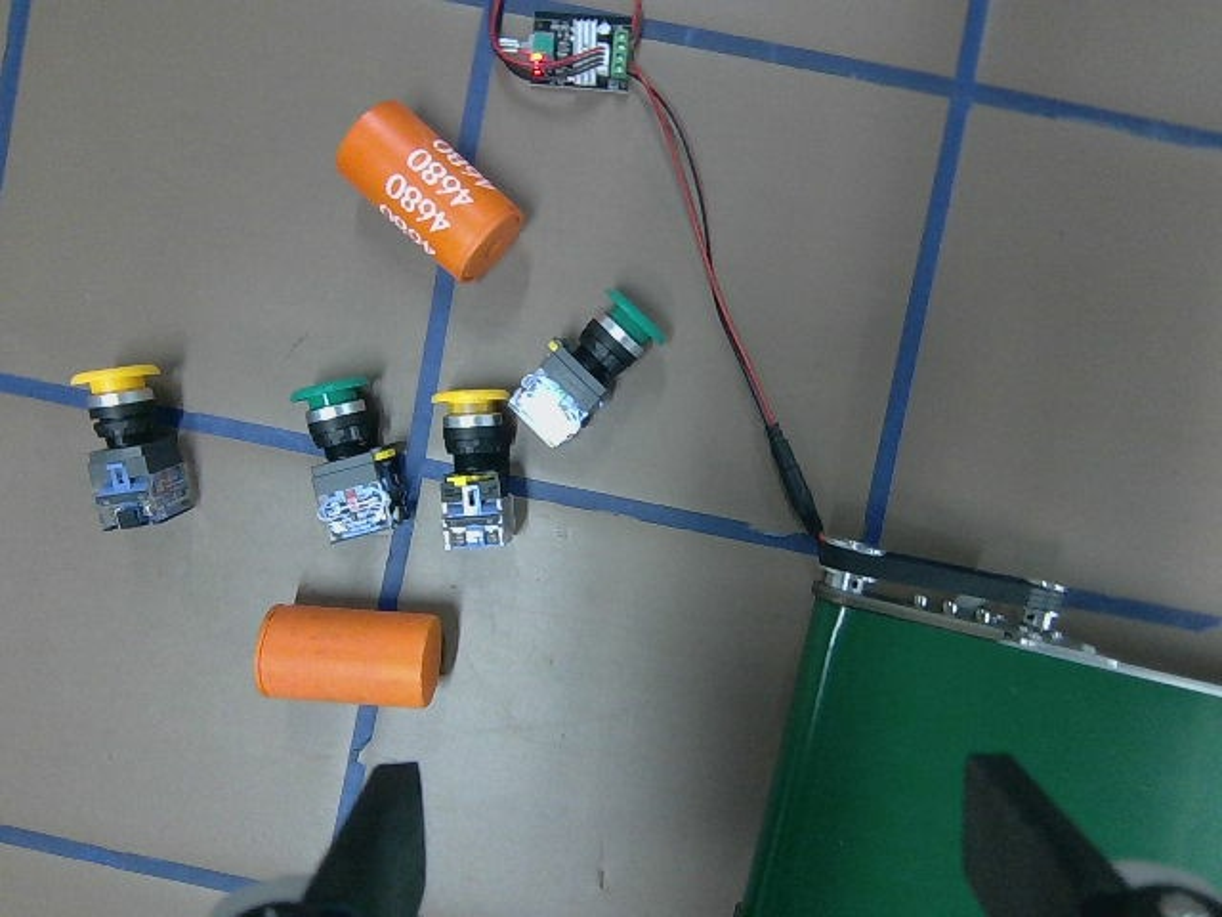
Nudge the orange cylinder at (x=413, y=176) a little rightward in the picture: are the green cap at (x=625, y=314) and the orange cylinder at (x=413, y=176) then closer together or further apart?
Closer together.

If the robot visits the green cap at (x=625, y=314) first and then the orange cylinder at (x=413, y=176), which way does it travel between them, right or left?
Left.

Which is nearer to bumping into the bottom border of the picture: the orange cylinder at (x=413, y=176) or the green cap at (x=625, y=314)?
The green cap.

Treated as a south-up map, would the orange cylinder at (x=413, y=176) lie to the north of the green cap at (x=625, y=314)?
No.

